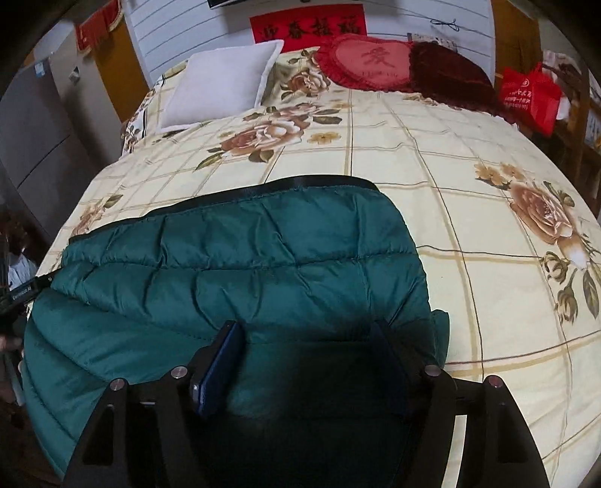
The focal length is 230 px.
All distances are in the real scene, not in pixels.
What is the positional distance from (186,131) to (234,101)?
0.595 feet

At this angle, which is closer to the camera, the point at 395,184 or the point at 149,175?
the point at 395,184

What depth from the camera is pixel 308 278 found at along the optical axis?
4.86 inches

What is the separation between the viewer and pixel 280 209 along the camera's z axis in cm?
14.7

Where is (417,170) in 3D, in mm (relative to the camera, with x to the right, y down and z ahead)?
(148, -123, 254)

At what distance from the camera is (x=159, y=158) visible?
487 mm

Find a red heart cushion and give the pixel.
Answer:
(372,60)

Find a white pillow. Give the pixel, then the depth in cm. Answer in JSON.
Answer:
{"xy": [221, 86], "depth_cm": 55.8}

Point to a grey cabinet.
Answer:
(33, 142)

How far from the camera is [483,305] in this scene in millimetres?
141

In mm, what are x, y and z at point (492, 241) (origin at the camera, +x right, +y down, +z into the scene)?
(188, -25, 173)

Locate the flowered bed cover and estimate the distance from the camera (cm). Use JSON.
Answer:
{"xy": [469, 210], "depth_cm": 20.1}

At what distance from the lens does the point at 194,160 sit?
0.404 m

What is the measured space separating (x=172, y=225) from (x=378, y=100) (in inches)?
23.75

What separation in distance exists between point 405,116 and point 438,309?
438 millimetres

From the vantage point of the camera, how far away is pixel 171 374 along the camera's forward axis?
68 mm

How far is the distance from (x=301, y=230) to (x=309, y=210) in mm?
15

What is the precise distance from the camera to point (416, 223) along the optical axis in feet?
0.659

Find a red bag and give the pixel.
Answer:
[529,98]

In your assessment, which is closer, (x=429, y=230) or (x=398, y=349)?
(x=398, y=349)

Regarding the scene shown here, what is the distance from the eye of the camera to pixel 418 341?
0.325 ft

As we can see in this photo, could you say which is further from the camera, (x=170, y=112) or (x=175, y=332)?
(x=170, y=112)
